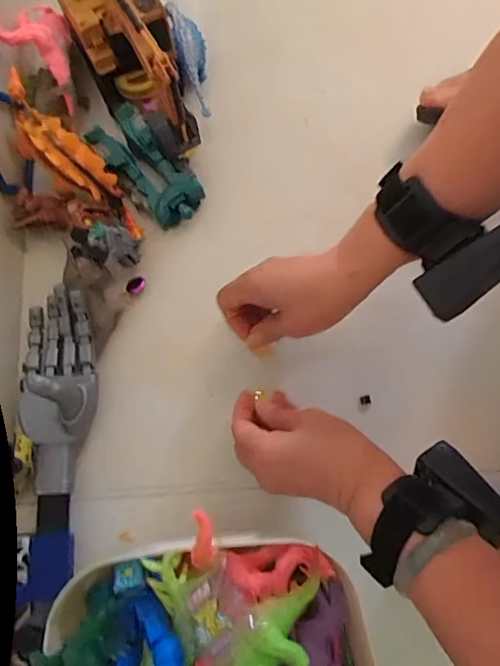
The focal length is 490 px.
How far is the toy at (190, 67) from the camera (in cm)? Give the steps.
Edge pixels: (177, 6), (204, 116)
Physical size ≈ 12.2 cm
Size in the image = √((204 - 177)² + (116 - 6)²) = 113 px
Depth = focal length · physical size / size in the image = 490 · 12.2 / 113 = 52.9 cm
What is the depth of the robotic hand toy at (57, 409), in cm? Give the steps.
Edge pixels: (59, 283), (57, 531)
Physical size ≈ 21.2 cm
Size in the image = √((59 - 57)² + (531 - 283)²) = 248 px
Depth = focal length · physical size / size in the image = 490 · 21.2 / 248 = 41.9 cm
